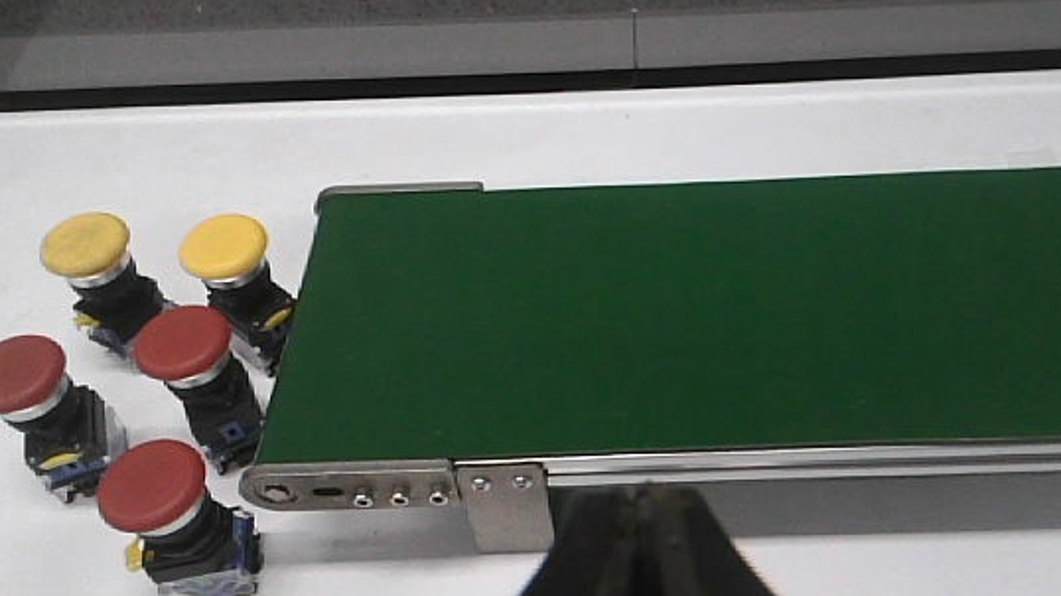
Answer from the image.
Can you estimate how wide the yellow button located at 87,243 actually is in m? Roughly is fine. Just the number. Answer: 0.04
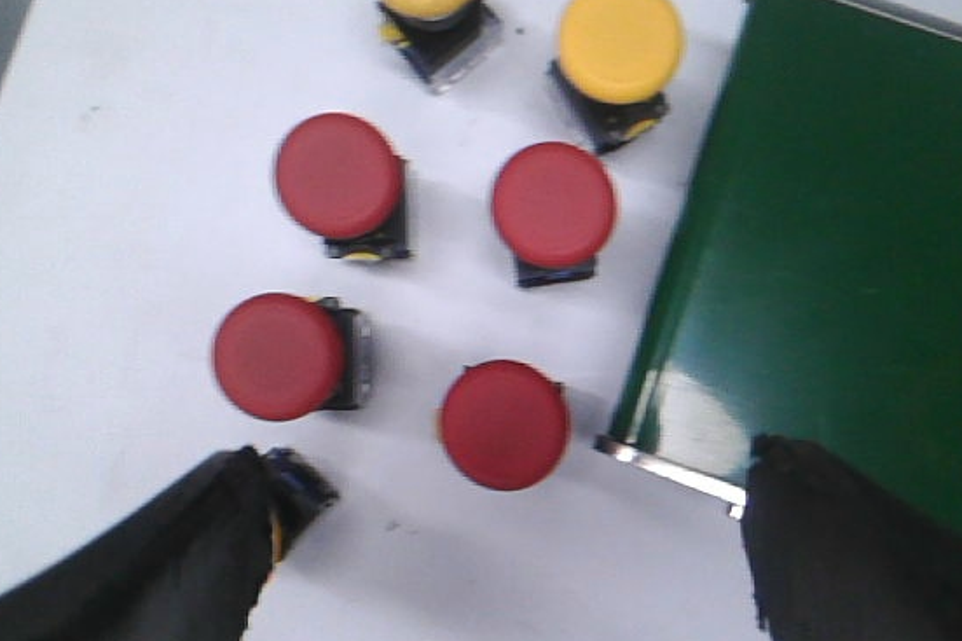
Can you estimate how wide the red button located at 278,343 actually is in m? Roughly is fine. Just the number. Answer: 0.04
